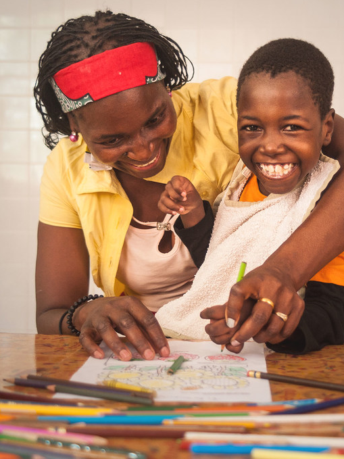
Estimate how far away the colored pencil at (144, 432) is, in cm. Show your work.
Edge pixels: (68, 431), (244, 431)
Physical size parallel to the image plane ≈ 16.8 cm
Apparent size = 244 - 68 = 176 px
Focal length ≈ 560 px
Distance from the camera = focal length · physical size / apparent size = 560 · 16.8 / 176 = 53.5 cm
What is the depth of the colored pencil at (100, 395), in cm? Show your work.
Edge pixels: (46, 387), (153, 400)
Physical size parallel to the image plane ≈ 12.4 cm
Apparent size = √((153 - 46)² + (400 - 387)²) = 108 px
Distance from the camera = focal length · physical size / apparent size = 560 · 12.4 / 108 = 64.3 cm
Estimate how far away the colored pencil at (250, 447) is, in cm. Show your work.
Edge pixels: (188, 449), (330, 449)
Physical size parallel to the image plane ≈ 12.5 cm
Apparent size = 330 - 188 = 142 px
Distance from the camera = focal length · physical size / apparent size = 560 · 12.5 / 142 = 49.3 cm
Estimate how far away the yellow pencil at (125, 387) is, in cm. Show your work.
Edge pixels: (102, 381), (155, 393)
Physical size parallel to the image plane ≈ 6.7 cm
Apparent size = √((155 - 102)² + (393 - 381)²) = 54 px
Distance from the camera = focal length · physical size / apparent size = 560 · 6.7 / 54 = 69.5 cm
